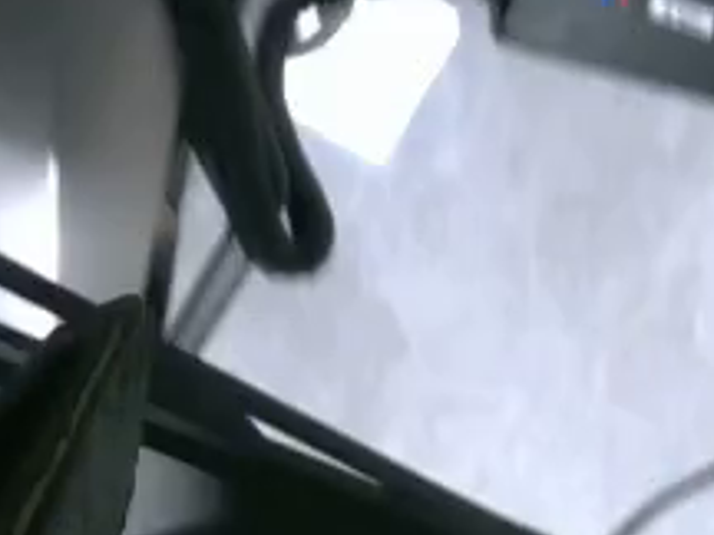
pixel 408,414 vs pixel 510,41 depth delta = 15 cm
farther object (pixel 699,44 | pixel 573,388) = Pixel 573,388
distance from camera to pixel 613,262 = 71 cm
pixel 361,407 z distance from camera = 79 cm
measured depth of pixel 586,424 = 78 cm
